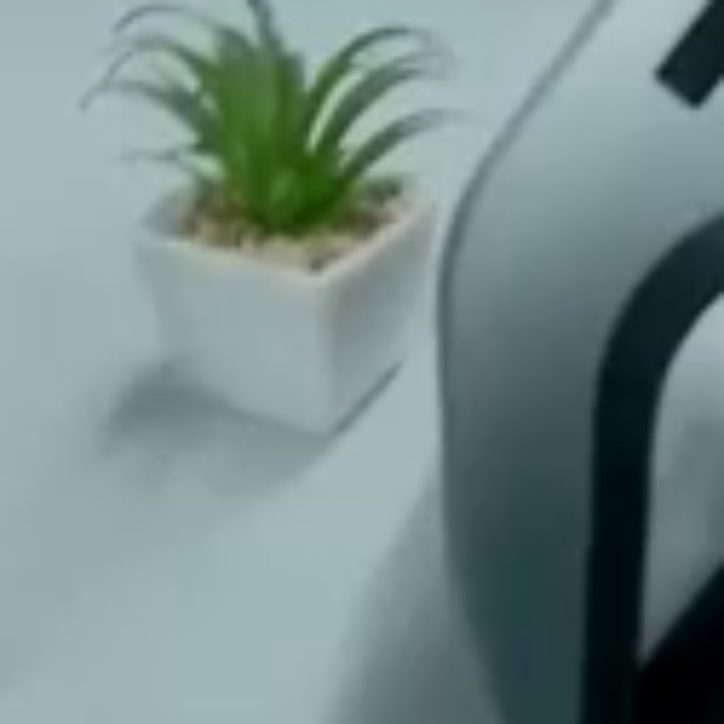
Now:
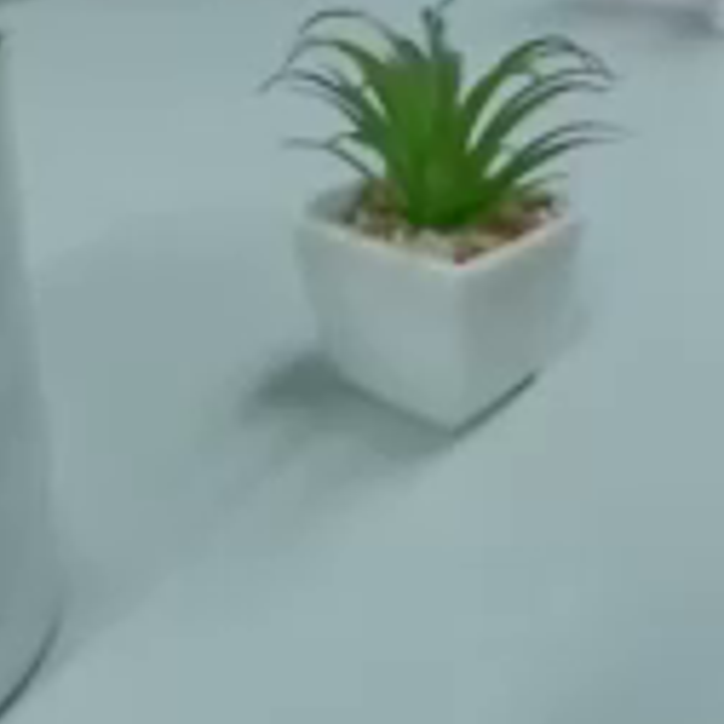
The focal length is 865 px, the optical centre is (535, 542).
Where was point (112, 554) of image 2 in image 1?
out of view
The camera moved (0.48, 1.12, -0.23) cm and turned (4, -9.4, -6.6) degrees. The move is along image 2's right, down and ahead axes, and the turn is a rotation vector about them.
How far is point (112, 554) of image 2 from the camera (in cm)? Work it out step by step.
Same point in image 1: out of view, so can't triangulate
Depth ≈ 16.4 cm
